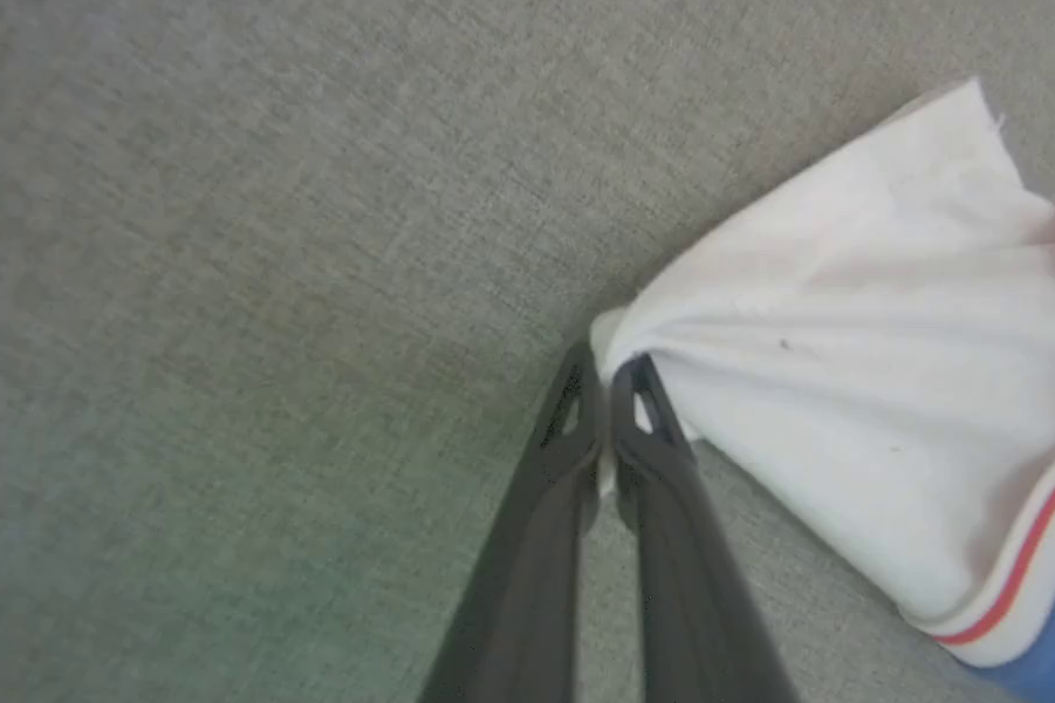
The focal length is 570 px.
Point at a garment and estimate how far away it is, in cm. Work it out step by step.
Pixel: (1033, 421)
Edges: (965, 84), (965, 662)
Span in pixels = 662 - 84 = 578 px
Actual span ≈ 13.3 cm
Distance = focal length * actual span / span in pixels = 570 * 13.3 / 578 = 13.1 cm
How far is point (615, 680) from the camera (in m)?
0.108
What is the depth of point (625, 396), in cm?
9.1
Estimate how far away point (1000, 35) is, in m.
0.150
